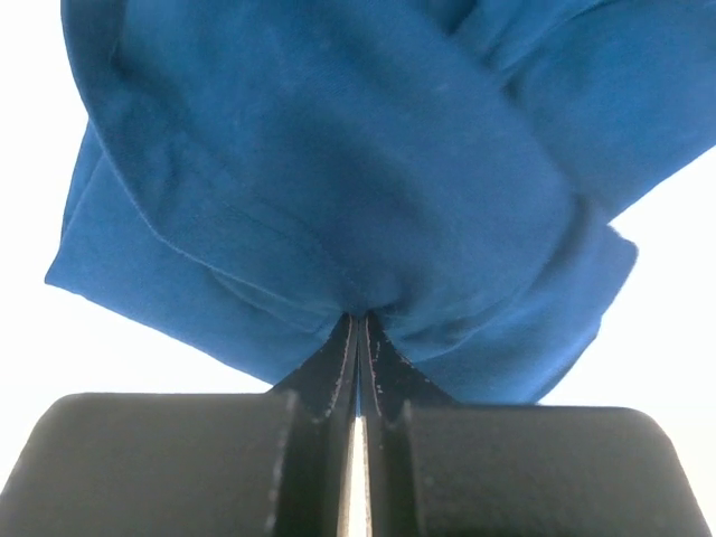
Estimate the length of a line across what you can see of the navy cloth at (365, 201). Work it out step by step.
True size ≈ 21.8 cm
Edges: (67, 201), (633, 201)
Apparent size = 633 - 67 = 566 px
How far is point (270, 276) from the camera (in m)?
0.148
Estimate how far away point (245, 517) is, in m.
0.029
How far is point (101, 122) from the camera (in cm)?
13.5
